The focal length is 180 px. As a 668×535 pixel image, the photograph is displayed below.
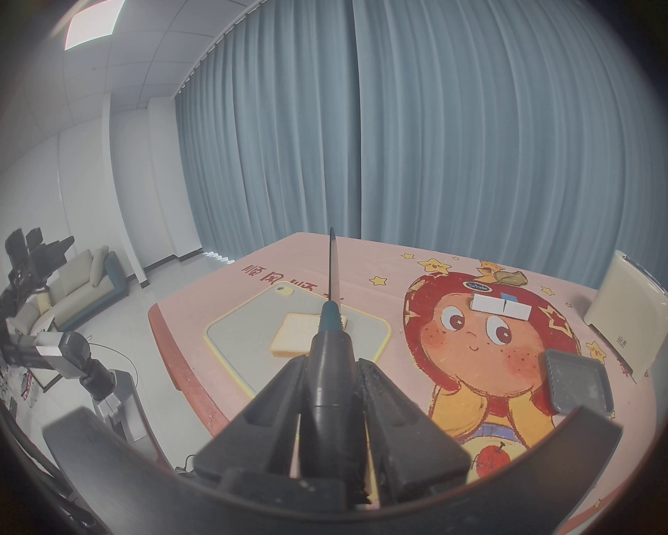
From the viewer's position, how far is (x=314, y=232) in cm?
136.1

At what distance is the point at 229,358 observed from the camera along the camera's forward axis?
0.700 feet

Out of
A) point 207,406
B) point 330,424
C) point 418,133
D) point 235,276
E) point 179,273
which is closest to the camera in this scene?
point 330,424

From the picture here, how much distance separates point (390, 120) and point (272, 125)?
92.2cm

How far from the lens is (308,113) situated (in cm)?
94.0

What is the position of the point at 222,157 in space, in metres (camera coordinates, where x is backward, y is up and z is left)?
(-1.542, 1.173, 1.183)

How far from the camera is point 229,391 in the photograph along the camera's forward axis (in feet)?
0.563

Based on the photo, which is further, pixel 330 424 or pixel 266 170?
pixel 266 170

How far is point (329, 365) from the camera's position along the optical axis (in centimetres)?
6.8

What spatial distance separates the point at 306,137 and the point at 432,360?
1325 millimetres

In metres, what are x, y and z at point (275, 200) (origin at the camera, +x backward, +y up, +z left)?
(-1.440, 0.576, 0.496)

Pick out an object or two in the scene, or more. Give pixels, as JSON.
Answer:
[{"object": "dark square plate", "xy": [578, 381]}, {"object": "cream toaster", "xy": [629, 313]}]

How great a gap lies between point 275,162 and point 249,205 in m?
0.560

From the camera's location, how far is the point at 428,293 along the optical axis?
32.4 centimetres

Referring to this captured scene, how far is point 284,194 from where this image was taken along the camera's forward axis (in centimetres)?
134.5

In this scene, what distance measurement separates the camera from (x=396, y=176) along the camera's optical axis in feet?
2.883

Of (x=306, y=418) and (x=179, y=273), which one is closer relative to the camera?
(x=306, y=418)

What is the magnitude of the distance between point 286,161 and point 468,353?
1.477 meters
